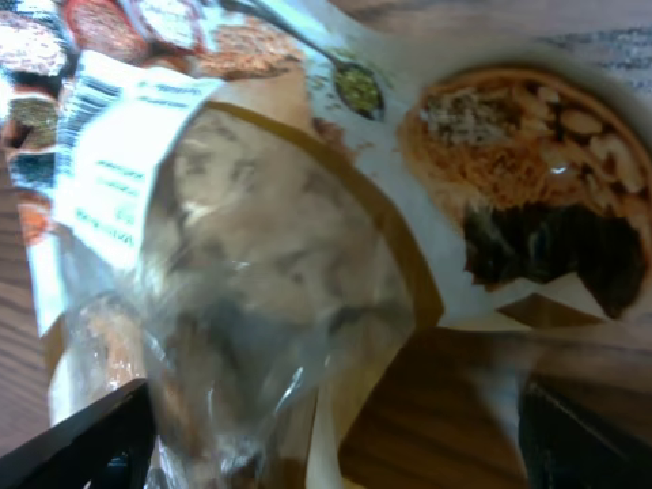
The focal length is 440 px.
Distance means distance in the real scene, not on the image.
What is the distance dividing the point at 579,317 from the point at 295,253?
0.210 feet

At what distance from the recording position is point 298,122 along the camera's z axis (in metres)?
0.104

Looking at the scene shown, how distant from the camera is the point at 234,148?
0.109 metres

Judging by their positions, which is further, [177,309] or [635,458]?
[177,309]

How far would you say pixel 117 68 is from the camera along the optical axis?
0.383ft

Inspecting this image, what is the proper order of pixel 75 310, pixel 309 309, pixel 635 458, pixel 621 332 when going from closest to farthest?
pixel 635 458 < pixel 621 332 < pixel 309 309 < pixel 75 310

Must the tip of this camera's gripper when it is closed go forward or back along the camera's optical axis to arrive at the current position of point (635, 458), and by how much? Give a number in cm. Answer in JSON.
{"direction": "back", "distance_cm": 3.5}

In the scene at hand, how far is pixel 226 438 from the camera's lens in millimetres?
118

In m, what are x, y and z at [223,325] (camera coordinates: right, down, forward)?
(-0.026, 0.021, 0.115)

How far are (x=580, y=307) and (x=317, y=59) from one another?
78mm

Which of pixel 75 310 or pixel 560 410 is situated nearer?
pixel 560 410

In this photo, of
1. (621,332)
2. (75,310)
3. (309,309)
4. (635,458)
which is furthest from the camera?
(75,310)

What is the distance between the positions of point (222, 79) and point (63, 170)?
60mm

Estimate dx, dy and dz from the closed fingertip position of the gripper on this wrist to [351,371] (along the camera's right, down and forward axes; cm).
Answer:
(0.4, -0.2, 1.6)

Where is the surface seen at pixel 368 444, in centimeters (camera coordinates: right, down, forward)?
(1.1, 5.3, 11.7)

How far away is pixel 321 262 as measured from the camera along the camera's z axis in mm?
106

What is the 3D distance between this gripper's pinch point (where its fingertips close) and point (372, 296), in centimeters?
2.6

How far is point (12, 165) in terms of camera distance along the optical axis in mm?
143

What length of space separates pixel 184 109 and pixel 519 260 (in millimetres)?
88

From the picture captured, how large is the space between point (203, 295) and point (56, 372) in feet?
0.265

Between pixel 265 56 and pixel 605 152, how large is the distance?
0.247 ft

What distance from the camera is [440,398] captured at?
10.6cm

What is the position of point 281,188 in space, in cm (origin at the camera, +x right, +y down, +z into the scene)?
(-1.1, -1.4, 10.7)

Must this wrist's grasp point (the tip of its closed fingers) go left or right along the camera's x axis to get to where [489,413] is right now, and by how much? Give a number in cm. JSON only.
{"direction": "right", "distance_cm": 3.6}

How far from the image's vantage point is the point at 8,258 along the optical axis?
158 millimetres

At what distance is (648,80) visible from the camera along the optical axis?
78 millimetres

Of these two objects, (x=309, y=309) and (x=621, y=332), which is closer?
(x=621, y=332)
